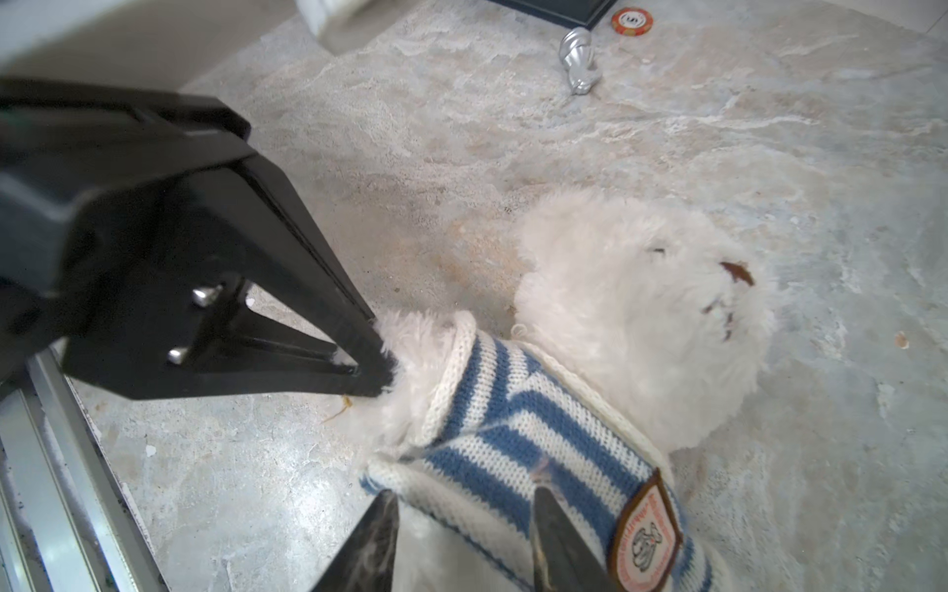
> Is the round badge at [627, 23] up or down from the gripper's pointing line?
Up.
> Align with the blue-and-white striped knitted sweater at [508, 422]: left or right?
Right.
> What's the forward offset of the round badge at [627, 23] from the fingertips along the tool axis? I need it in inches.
~14.4 inches.
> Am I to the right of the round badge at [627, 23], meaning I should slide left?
No.
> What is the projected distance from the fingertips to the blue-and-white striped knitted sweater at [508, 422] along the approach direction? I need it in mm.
~26 millimetres.
